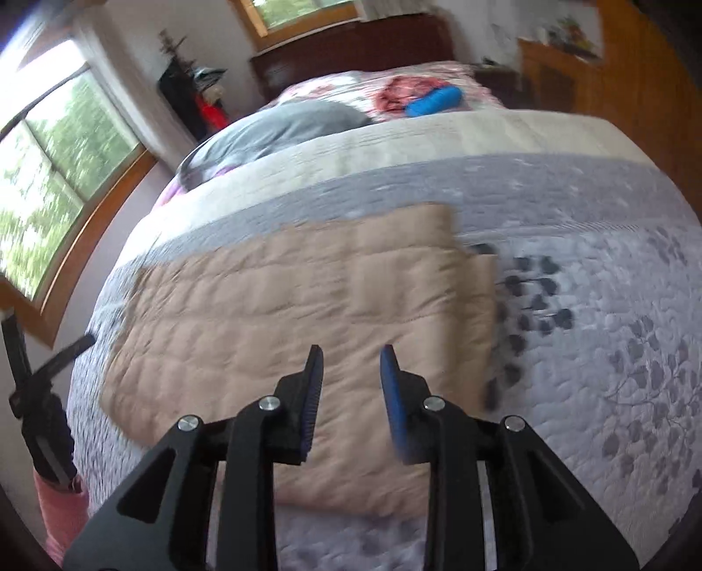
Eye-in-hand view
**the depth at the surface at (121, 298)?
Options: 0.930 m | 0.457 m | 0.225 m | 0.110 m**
0.457 m

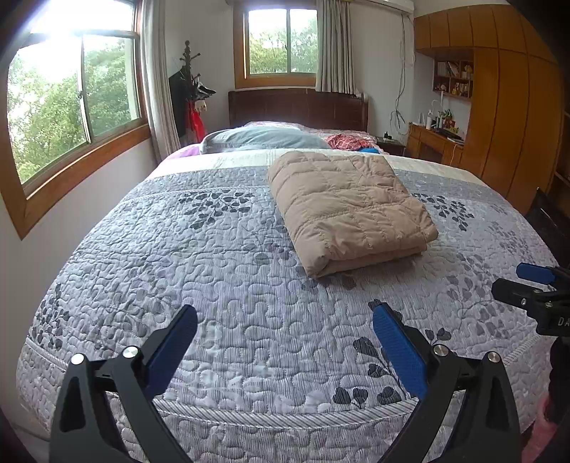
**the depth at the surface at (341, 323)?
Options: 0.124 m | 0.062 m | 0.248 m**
0.248 m

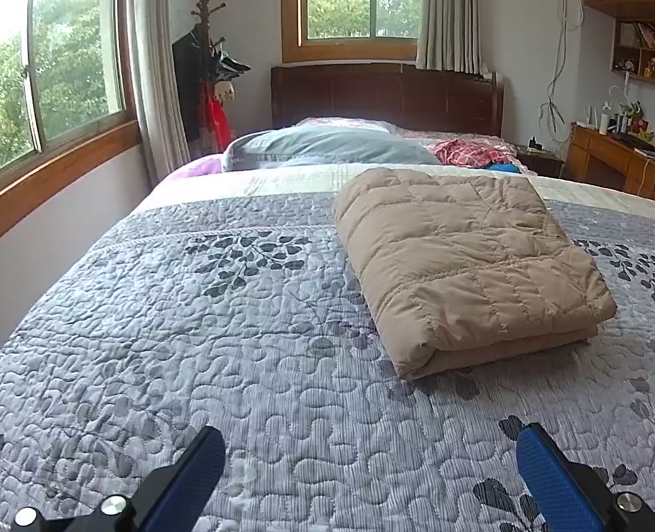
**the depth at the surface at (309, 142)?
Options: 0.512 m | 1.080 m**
1.080 m

